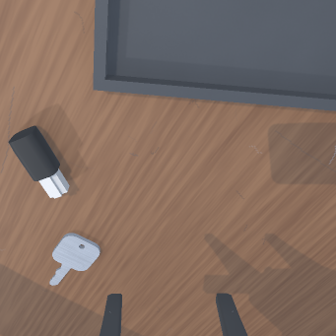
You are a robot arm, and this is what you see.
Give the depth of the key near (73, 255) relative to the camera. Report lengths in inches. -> 9.2 inches
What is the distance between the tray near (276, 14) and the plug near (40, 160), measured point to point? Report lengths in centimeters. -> 13.8 centimeters
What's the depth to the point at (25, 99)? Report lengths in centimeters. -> 17.6 centimeters
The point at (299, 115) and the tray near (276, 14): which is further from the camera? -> The point at (299, 115)
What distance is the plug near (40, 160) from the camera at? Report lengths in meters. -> 0.180 meters
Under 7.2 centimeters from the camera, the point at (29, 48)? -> No
